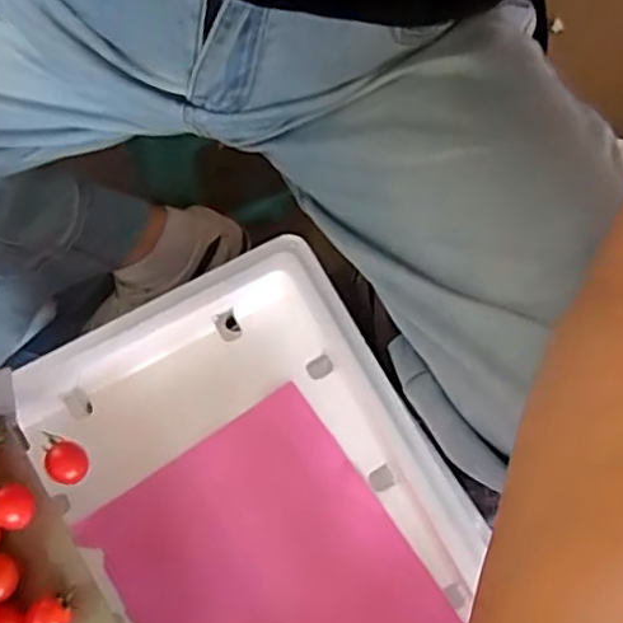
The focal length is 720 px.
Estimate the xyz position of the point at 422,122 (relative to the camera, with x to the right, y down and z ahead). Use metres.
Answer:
(0.064, -0.107, 0.432)

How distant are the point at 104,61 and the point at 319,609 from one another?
0.373m

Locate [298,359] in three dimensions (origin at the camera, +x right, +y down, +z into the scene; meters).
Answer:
(-0.010, 0.035, 0.513)

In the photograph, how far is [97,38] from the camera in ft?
1.498

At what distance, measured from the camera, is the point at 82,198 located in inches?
25.10

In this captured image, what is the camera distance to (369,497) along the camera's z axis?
0.482 meters

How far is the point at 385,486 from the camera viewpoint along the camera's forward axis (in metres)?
0.483

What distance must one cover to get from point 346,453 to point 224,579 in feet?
0.388

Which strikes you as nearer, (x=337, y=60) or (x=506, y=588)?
(x=506, y=588)

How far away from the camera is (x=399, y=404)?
46.5 cm

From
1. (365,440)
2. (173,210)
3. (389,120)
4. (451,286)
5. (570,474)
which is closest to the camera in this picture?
(570,474)

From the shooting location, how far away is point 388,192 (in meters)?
0.443

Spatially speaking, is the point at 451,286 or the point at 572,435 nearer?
the point at 572,435

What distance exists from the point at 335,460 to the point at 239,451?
67 millimetres

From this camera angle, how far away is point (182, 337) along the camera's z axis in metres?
0.504

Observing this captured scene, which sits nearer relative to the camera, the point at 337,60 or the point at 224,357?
the point at 337,60

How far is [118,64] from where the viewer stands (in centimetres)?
46.2

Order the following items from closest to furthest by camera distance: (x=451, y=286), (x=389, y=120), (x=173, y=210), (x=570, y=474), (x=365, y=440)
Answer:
(x=570, y=474)
(x=451, y=286)
(x=389, y=120)
(x=365, y=440)
(x=173, y=210)

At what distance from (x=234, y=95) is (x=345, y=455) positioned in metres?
0.242

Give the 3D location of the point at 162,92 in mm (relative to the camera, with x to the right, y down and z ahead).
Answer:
(-94, -135, 463)

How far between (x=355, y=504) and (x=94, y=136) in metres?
0.342

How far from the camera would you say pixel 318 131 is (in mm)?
482

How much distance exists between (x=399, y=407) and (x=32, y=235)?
347 mm
